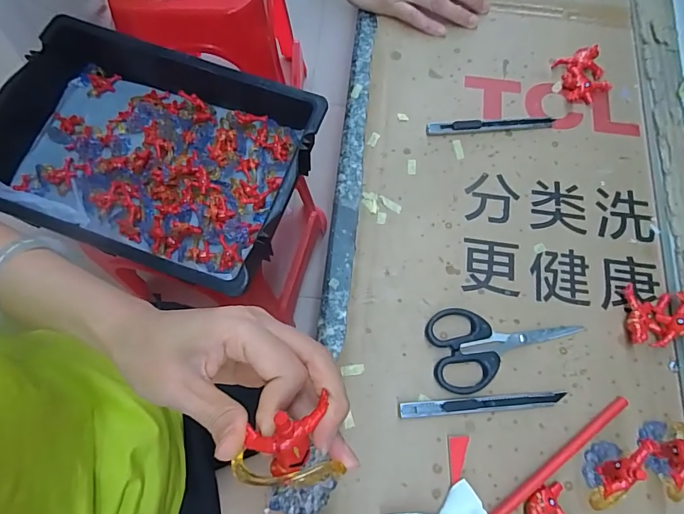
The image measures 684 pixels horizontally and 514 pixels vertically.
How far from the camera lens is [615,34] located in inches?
18.08

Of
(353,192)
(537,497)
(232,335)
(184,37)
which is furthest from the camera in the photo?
(184,37)

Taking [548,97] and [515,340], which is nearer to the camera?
[515,340]

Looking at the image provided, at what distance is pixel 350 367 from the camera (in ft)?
1.123

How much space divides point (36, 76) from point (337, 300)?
25.43 inches

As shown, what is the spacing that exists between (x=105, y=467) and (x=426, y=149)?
38.7cm

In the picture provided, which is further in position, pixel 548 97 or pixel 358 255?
pixel 548 97

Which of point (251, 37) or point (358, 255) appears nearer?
point (358, 255)

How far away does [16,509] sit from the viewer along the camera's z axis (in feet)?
0.818

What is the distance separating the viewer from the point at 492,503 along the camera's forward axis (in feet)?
1.019

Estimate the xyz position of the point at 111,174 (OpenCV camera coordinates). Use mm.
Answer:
(-349, -125, 642)

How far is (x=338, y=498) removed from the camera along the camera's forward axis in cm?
31.6

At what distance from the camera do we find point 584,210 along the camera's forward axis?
0.391 meters

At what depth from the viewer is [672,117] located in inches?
16.04

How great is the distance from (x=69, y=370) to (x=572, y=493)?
393 millimetres

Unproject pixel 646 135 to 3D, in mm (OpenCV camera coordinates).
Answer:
(293, -116, 408)

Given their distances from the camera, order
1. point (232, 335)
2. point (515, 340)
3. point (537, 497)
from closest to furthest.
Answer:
point (232, 335)
point (537, 497)
point (515, 340)

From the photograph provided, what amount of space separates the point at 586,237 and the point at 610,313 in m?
0.070

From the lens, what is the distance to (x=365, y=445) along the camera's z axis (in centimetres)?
32.3

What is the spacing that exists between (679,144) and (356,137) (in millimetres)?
302

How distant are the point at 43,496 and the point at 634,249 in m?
0.498

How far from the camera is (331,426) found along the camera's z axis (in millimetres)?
202

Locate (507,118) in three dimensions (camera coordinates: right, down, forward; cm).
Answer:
(16.3, -13.6, 41.7)
